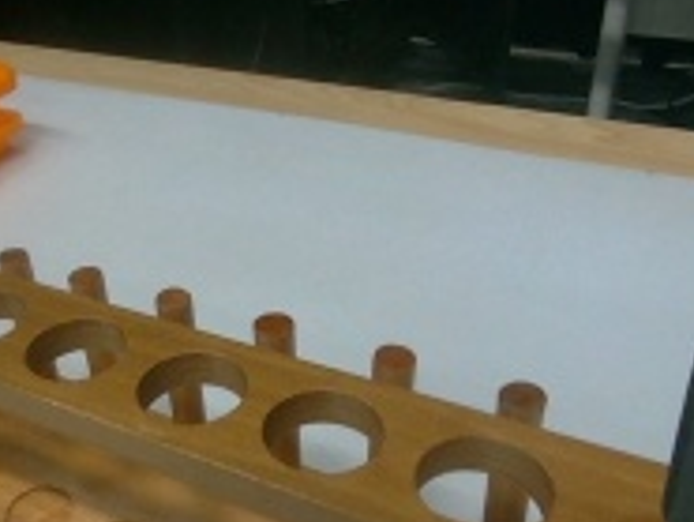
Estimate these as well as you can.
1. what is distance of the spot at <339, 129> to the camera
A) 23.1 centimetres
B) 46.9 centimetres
B)
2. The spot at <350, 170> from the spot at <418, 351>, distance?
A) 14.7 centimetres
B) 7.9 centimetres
A)
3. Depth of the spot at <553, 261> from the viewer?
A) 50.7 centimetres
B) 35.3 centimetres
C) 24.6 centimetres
B)
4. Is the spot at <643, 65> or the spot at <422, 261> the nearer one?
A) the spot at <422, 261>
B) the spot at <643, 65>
A)
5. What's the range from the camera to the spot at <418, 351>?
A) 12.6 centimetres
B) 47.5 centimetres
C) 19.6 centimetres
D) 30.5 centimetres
D)
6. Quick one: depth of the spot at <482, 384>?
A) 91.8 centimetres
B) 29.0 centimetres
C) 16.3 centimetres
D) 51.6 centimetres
B)
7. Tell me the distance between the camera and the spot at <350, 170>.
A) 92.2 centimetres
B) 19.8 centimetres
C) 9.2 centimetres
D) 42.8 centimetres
D)
